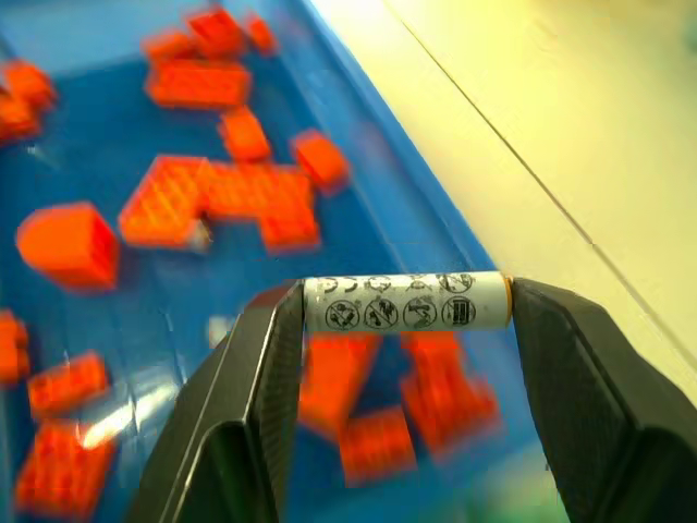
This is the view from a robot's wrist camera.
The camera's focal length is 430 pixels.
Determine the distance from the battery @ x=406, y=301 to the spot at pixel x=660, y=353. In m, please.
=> 0.203
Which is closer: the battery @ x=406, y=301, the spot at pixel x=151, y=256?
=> battery @ x=406, y=301
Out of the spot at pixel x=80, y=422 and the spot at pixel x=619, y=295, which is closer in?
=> spot at pixel x=80, y=422
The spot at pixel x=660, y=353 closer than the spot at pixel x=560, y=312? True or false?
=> False
